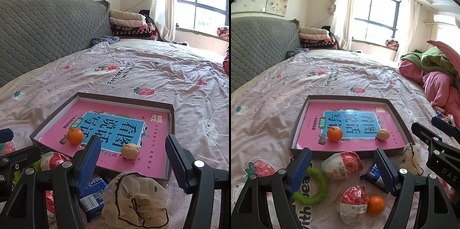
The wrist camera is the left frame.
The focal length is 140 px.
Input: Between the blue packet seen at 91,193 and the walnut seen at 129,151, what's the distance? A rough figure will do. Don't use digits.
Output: Ten centimetres.
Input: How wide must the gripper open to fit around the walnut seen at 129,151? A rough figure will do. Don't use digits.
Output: Three centimetres.
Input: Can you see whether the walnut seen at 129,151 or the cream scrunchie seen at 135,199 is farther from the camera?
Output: The walnut.
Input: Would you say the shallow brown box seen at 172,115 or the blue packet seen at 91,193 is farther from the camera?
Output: The shallow brown box.
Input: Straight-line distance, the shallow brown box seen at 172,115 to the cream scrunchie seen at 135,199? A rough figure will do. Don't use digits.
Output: Twenty-three centimetres.
